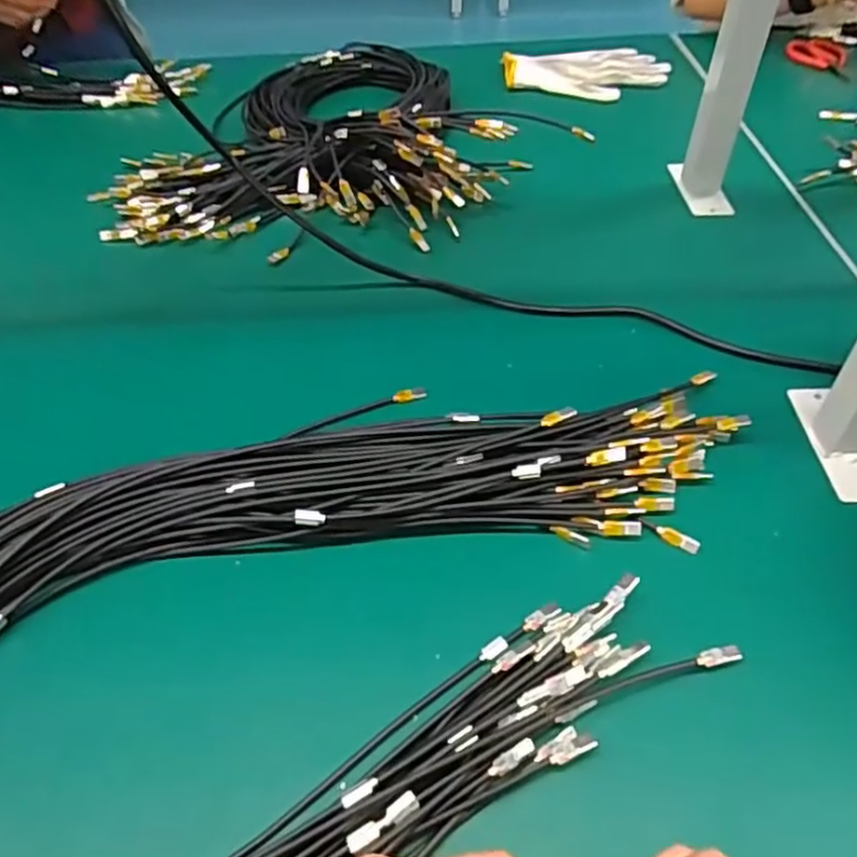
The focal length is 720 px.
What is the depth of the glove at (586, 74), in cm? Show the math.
Edge pixels: (504, 77), (670, 72)
Real size ≈ 20.7 cm
Size in pixels = √((670 − 504)² + (77 − 72)²) = 166 px
Depth = focal length × real size ÷ size in pixels = 720 × 20.7 ÷ 166 = 89.8 cm
